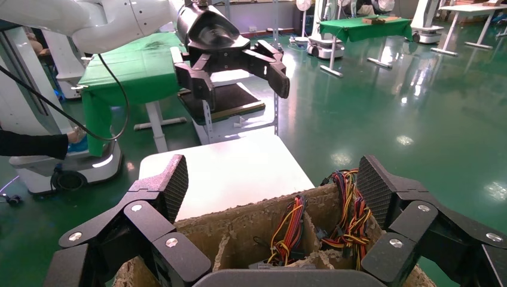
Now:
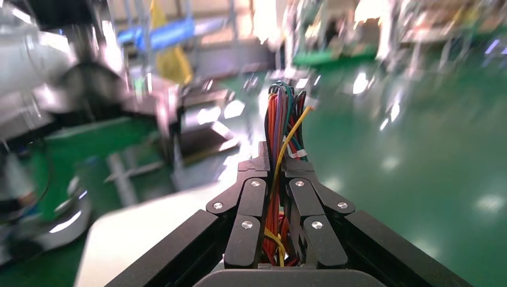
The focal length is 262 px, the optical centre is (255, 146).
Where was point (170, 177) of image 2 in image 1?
[195, 131]
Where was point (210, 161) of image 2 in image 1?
[234, 119]
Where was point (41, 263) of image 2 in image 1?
[82, 194]
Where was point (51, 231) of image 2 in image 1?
[94, 166]
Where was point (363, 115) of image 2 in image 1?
[385, 87]
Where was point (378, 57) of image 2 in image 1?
[410, 28]
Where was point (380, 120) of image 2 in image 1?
[402, 94]
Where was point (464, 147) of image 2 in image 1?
[484, 129]
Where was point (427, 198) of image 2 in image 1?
[437, 173]
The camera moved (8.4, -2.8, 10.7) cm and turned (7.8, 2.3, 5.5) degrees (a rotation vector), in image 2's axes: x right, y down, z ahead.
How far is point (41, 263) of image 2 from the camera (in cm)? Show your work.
In image 1: (82, 194)
Lens distortion: small
Corrected for the turn = (82, 194) rotated by (-7.8, -2.3, -5.5) degrees = (67, 252)
Disparity in x = 67 − 41 = 26 px
Pixels from centre = 67 − 255 = -188 px
Depth = (focal length × move right − pixels from centre × move ahead) / disparity = (262 × 8.4 − (-188) × 10.7) / 26 = (2200.8 − (-2011.6)) / 26 = 4212.4 / 26 = 162.0 cm
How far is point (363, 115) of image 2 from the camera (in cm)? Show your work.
In image 1: (385, 87)
Lens distortion: small
Corrected for the turn = (385, 87) rotated by (-7.8, -2.3, -5.5) degrees = (365, 113)
Disparity in x = 365 − 363 = 2 px, too small to triangulate
Depth ≈ 311.7 cm
